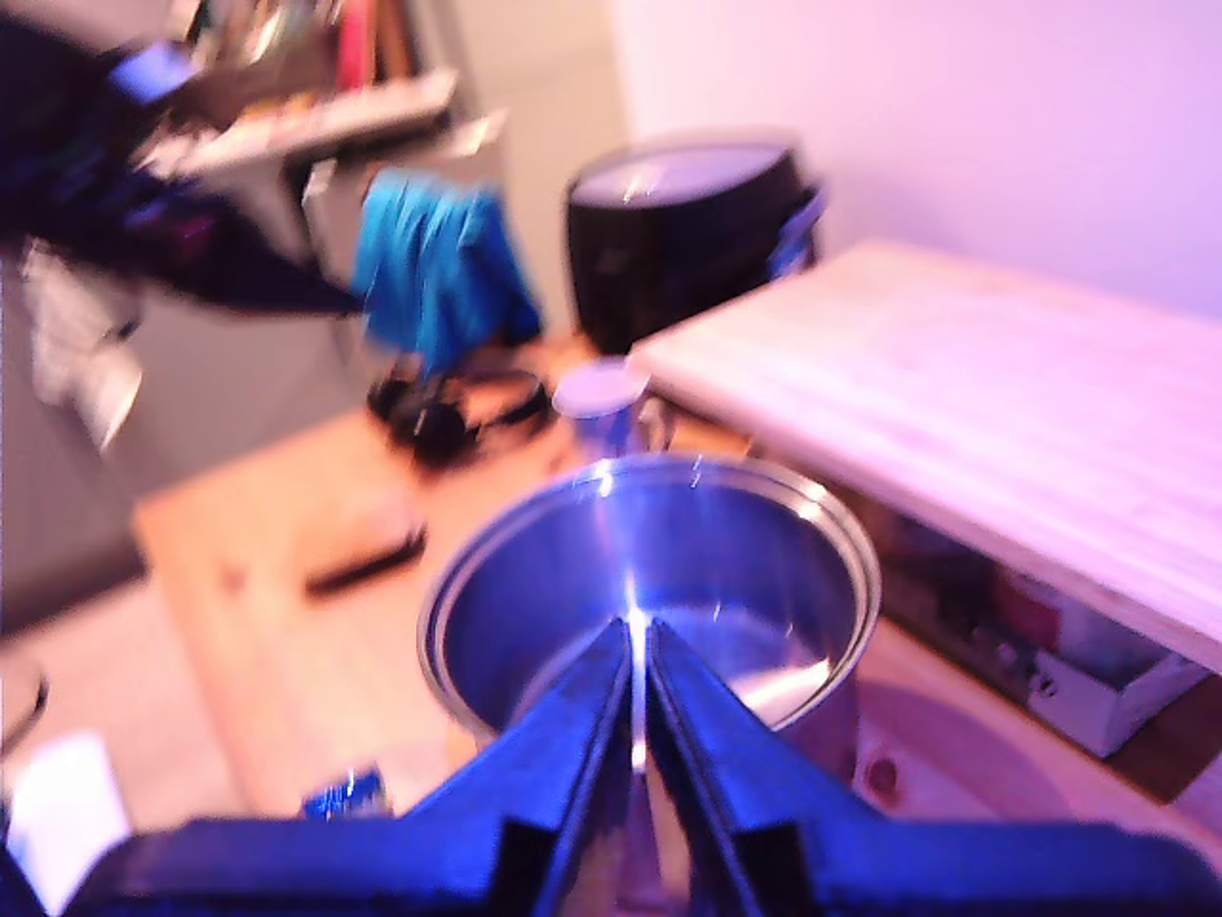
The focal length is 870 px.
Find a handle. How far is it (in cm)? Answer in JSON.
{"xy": [655, 421], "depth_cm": 76.8}
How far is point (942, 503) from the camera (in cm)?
45.9
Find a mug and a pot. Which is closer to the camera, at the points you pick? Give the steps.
Mug: at (617, 421), depth ≈ 74.3 cm
Pot: at (739, 553), depth ≈ 56.9 cm
Comparison: 56.9 < 74.3
Closer to the camera: pot
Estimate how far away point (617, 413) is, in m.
0.738
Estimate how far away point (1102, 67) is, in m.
0.634
